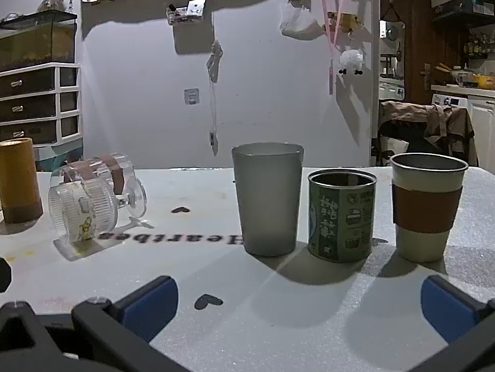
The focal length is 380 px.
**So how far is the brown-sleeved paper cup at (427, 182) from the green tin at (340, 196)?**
Approximately 85 mm.

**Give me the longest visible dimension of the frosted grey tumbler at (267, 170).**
Approximately 123 mm.

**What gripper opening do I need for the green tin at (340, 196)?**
Approximately 66 mm.

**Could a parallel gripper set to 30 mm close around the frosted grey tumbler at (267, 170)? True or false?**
False.

